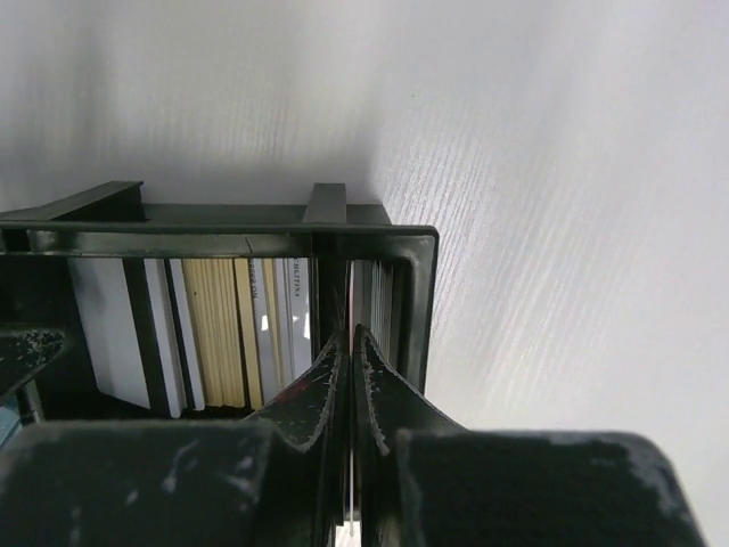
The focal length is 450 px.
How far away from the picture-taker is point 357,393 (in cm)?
9.1

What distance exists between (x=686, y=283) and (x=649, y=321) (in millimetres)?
27

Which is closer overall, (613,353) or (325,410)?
(325,410)

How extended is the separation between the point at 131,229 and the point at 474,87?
0.15 m

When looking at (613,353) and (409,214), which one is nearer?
(409,214)

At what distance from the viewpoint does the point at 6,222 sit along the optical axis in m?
0.12

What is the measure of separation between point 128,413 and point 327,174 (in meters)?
0.15

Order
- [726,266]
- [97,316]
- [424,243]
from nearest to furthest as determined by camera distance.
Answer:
1. [424,243]
2. [97,316]
3. [726,266]

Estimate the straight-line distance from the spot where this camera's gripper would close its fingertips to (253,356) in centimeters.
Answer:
7.9

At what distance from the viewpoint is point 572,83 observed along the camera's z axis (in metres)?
0.20

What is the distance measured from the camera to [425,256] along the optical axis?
128mm

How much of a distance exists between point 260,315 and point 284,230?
88 millimetres

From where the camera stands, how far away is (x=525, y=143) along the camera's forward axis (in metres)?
0.20

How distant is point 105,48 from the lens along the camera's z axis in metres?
0.18

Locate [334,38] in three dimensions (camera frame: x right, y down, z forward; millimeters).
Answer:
(-13, -99, 184)

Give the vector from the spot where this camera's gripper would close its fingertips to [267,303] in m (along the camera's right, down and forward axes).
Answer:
(-0.040, -0.008, 0.050)

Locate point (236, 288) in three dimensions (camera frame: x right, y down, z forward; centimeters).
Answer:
(-5.7, 0.5, 19.9)

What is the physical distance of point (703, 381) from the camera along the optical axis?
259 millimetres

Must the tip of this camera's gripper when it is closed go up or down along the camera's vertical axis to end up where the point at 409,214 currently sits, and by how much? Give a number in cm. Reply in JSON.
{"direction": "up", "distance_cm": 5.0}

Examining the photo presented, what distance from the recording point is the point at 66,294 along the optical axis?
201mm

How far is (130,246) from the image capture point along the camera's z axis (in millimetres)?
123

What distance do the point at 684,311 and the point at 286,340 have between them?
214 millimetres

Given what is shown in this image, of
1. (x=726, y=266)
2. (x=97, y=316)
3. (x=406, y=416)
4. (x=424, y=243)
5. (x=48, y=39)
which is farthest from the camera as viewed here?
(x=726, y=266)

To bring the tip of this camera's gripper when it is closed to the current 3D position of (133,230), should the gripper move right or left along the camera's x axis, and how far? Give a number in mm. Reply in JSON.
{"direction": "left", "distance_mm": 60}

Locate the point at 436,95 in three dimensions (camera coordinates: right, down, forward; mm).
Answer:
(32, -80, 195)

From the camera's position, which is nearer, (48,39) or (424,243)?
(424,243)

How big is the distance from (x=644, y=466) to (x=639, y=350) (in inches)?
10.10
